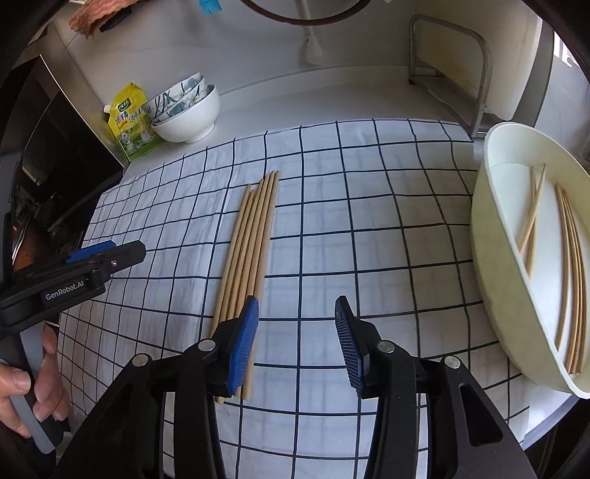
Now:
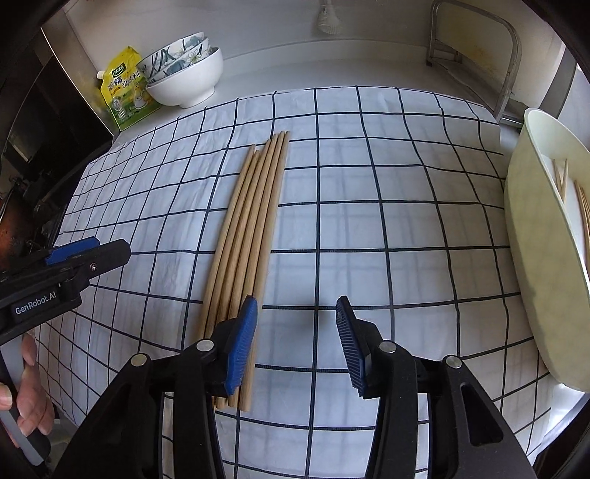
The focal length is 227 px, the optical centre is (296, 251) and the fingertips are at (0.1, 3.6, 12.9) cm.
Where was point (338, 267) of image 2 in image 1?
[316, 287]
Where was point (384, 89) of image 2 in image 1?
[362, 122]
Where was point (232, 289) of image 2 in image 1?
[236, 306]
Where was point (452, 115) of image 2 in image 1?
[425, 140]
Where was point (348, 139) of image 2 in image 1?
[328, 175]
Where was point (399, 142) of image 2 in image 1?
[373, 174]
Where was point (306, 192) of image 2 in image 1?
[292, 226]
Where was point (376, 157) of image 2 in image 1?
[351, 191]
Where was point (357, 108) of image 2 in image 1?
[337, 143]
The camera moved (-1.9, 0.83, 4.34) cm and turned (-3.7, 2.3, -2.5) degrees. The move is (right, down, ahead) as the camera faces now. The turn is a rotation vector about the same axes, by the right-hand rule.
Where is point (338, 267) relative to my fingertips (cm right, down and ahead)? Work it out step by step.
Match in image 1: (316, 287)
Lens distortion: small
Corrected for the turn = (316, 287) rotated by (3.7, -2.3, 2.5) degrees = (305, 273)
Disparity in x = 305 - 338 = -33 px
Pixels from centre = 305 - 296 = 9 px
Depth = (focal length · move right - pixels from centre · move ahead) / disparity = (227 · (-1.9) - 9 · 4.34) / (-33) = (-431.3 - 39.06) / (-33) = -470.36 / (-33) = 14.3 cm
Right of the camera = (x - centre x) · depth / focal length = (338 - 296) · 14.3 / 227 = 2.6 cm
Down from the camera = (y - centre y) · depth / focal length = (267 - 251) · 14.3 / 227 = 1.0 cm
From the fingertips = (right, down, depth) - fingertips = (2.6, 1.0, 14.3) - (0.1, 3.6, 12.9) = (2.5, -2.6, 1.4) cm
Is that point where the fingertips would close? no
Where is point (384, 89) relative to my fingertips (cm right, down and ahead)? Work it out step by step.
Match in image 1: (362, 122)
Lens distortion: too large to triangulate
Depth by eye ≈ 18.9 cm
Right of the camera ≈ 9.8 cm
Down from the camera ≈ -17.9 cm
From the fingertips = (right, down, depth) - fingertips = (9.8, -17.9, 18.9) - (0.1, 3.6, 12.9) = (9.7, -21.5, 6.0) cm
Is that point where the fingertips would close? no
